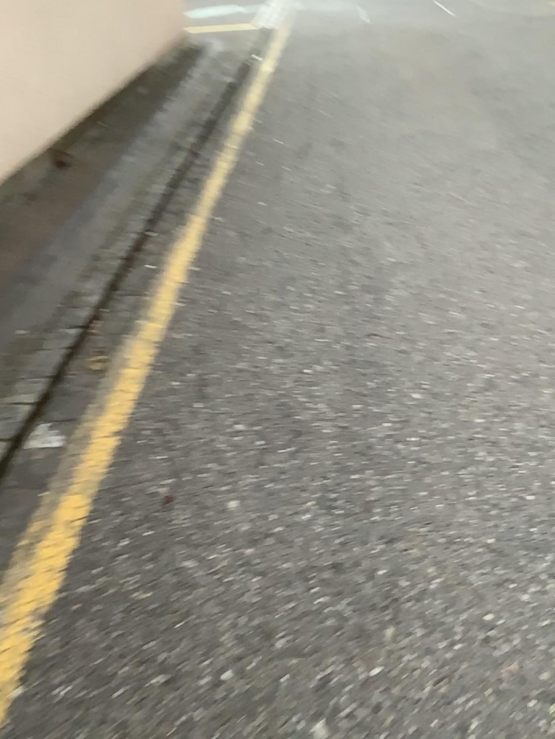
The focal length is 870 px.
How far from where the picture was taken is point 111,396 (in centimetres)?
273

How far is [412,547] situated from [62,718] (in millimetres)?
810

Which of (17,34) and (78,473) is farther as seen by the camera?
(17,34)

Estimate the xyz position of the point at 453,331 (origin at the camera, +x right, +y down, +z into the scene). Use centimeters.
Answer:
(59, -13, 292)

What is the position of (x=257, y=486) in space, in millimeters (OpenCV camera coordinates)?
(-50, 297, 2211)

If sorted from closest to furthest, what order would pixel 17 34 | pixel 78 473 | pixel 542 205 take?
pixel 78 473
pixel 542 205
pixel 17 34

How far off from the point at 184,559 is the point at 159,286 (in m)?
1.76

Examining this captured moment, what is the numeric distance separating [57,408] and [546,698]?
5.52 feet

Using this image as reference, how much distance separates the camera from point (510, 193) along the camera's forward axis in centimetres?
425

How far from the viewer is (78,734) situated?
1561mm

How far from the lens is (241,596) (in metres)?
1.85

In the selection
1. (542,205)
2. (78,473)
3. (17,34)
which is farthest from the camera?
(17,34)

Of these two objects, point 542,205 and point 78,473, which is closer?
point 78,473

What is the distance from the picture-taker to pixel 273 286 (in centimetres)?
342

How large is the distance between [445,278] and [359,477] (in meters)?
1.37

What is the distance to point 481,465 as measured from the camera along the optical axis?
2197 millimetres

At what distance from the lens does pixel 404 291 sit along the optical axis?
3275 millimetres

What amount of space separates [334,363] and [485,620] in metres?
1.21

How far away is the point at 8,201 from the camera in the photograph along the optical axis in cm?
436

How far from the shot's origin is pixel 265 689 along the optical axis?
5.28 ft

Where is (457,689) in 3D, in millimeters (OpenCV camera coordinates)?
(326, 581, 1565)

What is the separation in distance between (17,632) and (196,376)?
115 cm
